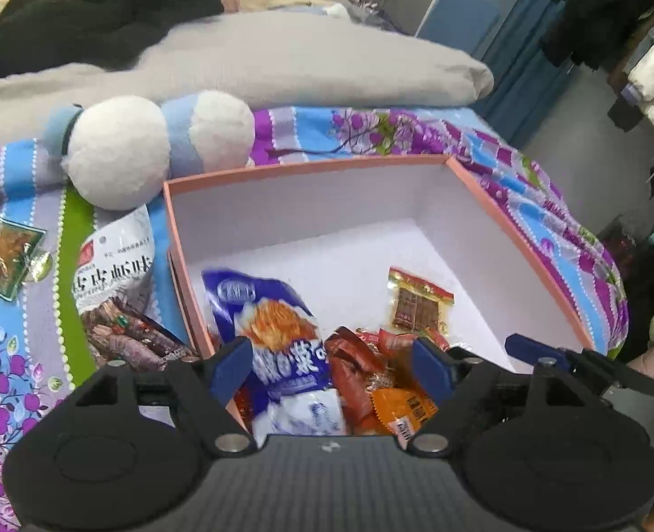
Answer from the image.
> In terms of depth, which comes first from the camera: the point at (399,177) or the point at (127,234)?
The point at (127,234)
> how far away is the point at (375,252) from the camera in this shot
0.409 meters
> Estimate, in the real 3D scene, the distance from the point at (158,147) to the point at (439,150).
0.454 meters
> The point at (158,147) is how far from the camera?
0.302 meters
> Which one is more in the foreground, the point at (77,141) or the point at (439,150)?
The point at (77,141)
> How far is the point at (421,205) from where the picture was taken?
0.441 meters
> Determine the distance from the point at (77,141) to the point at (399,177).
0.363 meters
